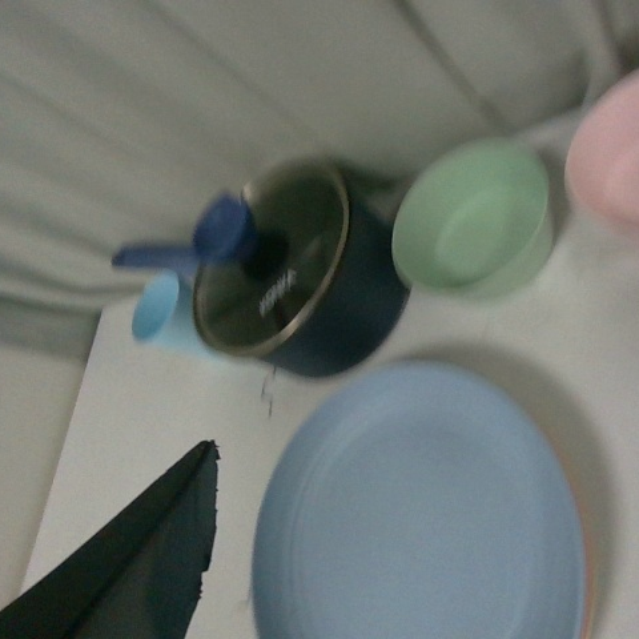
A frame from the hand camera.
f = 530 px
<question>Before grasping the green bowl located at (471, 226), does the gripper need to go left? Yes or no?</question>
<answer>No</answer>
<question>Before grasping the light blue cup located at (161, 322), does the gripper need to go left? Yes or no?</question>
<answer>Yes</answer>
<question>Before grasping the blue plate located at (418, 515), does the gripper need to go left? Yes or no?</question>
<answer>No</answer>
<question>Up or down in my own frame, to aim at the blue plate located at (418, 515)?</question>
<answer>To point straight at the blue plate located at (418, 515), the robot's hand shifts in its camera picture down.</answer>
<question>How far is the light blue cup located at (161, 322) beyond where the jaws currently end, along the gripper axis (centimeters)?</question>
<answer>Looking down the gripper's axis, the fingertips are behind the light blue cup located at (161, 322) by 33.8 cm.</answer>
<question>How much further along its pointing direction must the tool tip go to reach the level of the blue plate located at (418, 515) (centimeters)?</question>
<answer>The fingertips would draw even with the blue plate located at (418, 515) after a forward move of 15.7 cm.</answer>
<question>how far till the fingertips are even with the green bowl located at (471, 226)
(in centimeters)</question>
<answer>Only counting the approach direction, the green bowl located at (471, 226) is forward of the fingertip plane by 30.0 cm.</answer>
